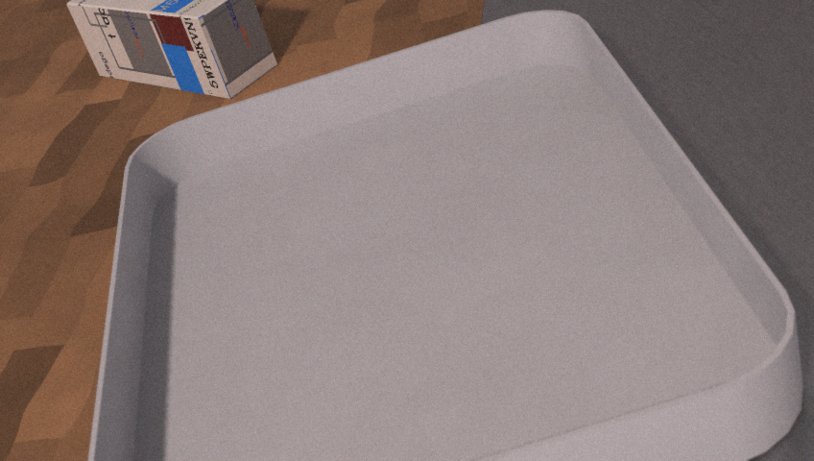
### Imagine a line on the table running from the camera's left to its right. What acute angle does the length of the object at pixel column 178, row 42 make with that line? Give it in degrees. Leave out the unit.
39

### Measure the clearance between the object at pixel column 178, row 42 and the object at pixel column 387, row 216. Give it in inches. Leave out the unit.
2.3

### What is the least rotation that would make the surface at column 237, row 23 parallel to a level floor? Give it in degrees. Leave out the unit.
90

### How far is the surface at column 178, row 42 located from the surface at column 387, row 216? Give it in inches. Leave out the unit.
6.6

